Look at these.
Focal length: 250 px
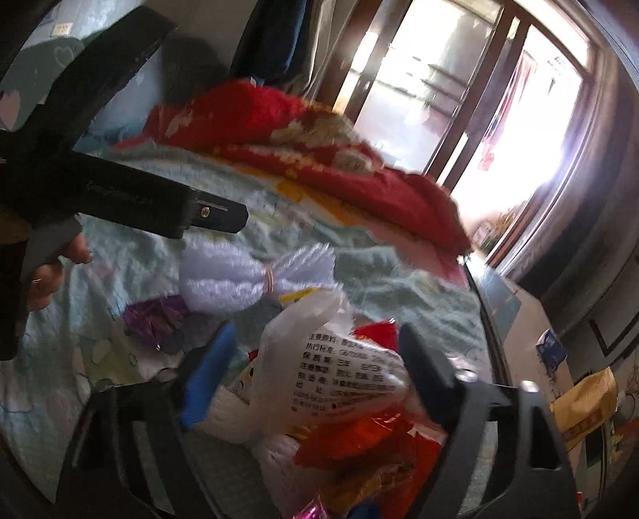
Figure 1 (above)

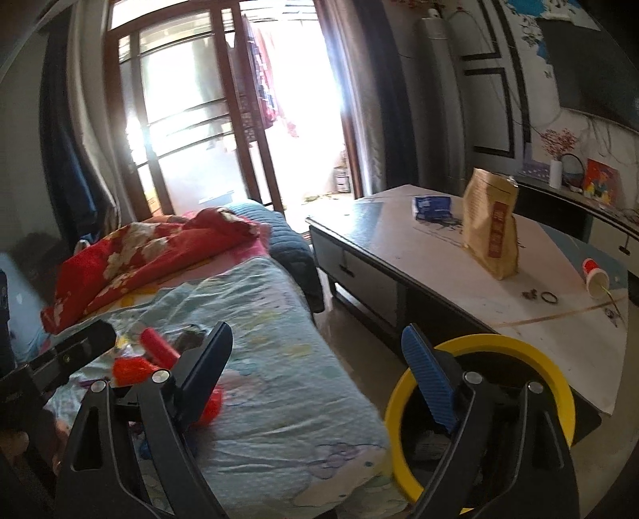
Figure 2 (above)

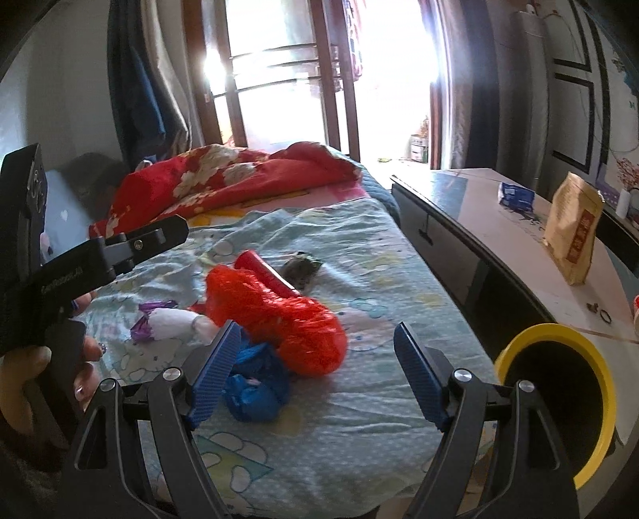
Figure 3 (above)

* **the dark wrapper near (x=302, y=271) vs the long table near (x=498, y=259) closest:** The dark wrapper.
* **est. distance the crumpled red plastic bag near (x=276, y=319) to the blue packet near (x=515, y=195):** 97.5 cm.
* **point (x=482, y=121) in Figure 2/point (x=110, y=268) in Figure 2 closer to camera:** Point (x=110, y=268) in Figure 2.
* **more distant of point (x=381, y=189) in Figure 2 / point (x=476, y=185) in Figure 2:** Point (x=381, y=189) in Figure 2.
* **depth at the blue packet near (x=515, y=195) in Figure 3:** 68.6 cm.
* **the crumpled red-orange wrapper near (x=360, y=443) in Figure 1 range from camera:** 8.9 cm.
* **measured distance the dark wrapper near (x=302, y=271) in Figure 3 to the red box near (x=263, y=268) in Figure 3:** 5.4 cm.
